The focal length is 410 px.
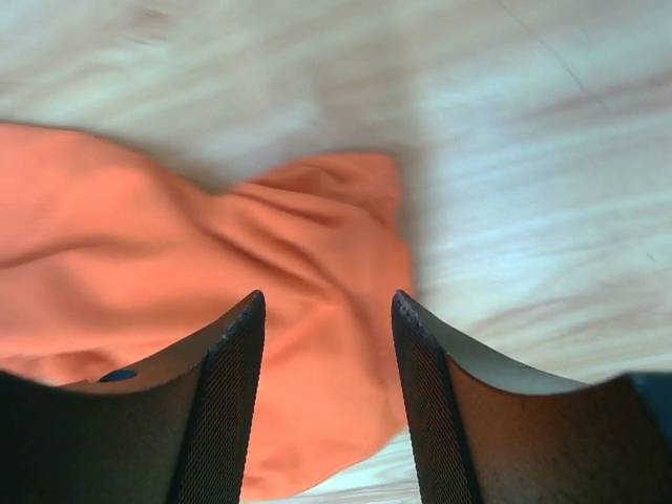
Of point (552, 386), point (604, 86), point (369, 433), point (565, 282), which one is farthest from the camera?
point (369, 433)

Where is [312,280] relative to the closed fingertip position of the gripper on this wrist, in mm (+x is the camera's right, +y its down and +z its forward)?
(-9, -5, 57)

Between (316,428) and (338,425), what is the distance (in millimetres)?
13

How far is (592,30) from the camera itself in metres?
0.170

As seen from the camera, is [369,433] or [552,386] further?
[369,433]

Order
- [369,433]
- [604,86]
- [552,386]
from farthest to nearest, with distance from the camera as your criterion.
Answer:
[369,433]
[604,86]
[552,386]

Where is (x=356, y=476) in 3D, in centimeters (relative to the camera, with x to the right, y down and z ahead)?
(1.6, 14.2, 25.4)

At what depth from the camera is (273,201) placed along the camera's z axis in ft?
0.661

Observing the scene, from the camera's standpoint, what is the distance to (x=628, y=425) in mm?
37

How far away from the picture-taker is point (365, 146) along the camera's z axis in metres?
0.200

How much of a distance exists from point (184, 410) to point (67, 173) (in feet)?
0.667

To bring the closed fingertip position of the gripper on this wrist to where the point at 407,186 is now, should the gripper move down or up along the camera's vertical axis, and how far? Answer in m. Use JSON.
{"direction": "up", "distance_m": 0.052}

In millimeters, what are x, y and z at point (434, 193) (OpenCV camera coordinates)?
(50, -28, 200)

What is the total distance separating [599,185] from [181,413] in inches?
7.75

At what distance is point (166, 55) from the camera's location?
0.207m

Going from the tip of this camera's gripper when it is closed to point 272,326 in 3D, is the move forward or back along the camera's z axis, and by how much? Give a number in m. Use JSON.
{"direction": "forward", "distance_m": 0.070}

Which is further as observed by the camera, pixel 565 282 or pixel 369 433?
pixel 369 433

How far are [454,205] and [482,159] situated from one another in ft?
0.082

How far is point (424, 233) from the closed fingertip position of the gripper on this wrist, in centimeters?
8.0

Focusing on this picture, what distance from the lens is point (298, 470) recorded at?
248 millimetres

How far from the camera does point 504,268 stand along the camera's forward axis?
20.3 cm

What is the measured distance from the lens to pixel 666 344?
0.648 feet

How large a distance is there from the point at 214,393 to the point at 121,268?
0.159 m

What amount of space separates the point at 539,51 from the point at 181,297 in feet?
0.688

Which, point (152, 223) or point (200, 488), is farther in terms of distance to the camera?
point (152, 223)

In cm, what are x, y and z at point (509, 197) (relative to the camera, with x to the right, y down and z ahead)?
(8.5, -2.5, 19.4)

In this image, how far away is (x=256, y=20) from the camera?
0.194 m
